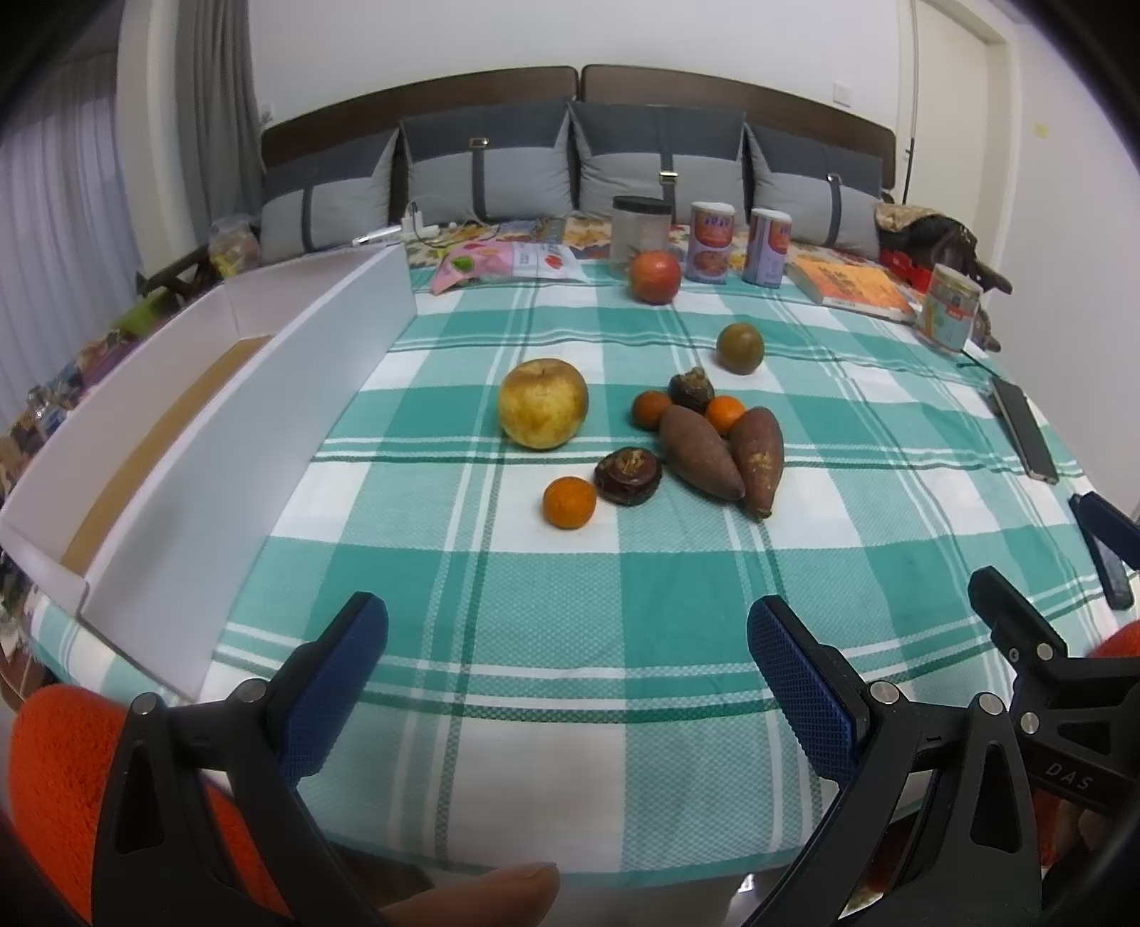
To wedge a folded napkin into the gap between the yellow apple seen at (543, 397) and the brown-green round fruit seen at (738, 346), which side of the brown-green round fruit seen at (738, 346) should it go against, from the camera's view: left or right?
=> Left
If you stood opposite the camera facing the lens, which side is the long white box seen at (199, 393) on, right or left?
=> Right
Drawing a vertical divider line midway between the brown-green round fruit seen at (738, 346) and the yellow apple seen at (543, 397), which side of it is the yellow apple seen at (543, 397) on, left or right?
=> Left
